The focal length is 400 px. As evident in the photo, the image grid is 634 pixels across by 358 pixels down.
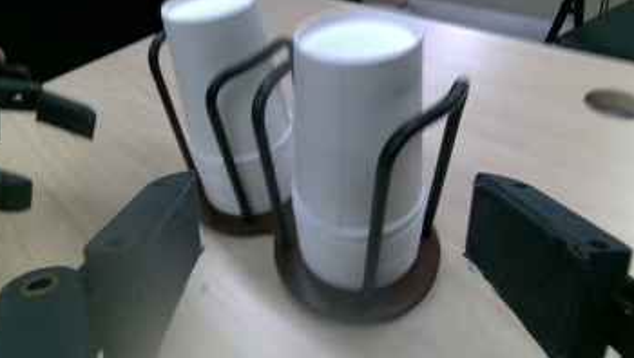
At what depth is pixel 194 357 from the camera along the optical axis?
22.4 cm

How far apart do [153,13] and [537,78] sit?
77.2 cm

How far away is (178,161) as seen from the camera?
35.1cm

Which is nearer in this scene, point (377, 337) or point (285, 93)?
point (377, 337)

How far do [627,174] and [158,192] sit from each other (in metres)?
0.345

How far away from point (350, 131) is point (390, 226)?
0.062 metres

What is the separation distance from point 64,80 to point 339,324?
480 millimetres

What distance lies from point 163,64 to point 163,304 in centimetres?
49.2

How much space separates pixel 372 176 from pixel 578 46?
97.8cm

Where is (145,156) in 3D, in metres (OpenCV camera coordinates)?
(-0.161, -0.021, 0.361)

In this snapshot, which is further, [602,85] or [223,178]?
[602,85]

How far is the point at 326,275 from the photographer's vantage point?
0.772 ft

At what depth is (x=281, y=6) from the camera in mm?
611

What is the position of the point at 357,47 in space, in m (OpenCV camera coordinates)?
(0.016, -0.053, 0.159)

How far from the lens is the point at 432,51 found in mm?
468

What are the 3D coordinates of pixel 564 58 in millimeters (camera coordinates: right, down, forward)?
(268, -131, 435)

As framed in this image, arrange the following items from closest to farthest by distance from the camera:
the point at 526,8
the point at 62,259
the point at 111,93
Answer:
1. the point at 62,259
2. the point at 111,93
3. the point at 526,8

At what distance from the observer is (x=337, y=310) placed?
0.228 metres

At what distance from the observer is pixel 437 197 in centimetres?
23.8

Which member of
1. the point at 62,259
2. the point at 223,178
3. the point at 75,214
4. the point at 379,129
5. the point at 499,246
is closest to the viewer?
the point at 499,246

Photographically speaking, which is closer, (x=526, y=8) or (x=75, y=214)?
(x=75, y=214)

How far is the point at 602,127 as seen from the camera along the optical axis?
1.135ft

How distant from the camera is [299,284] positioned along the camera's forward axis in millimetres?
242
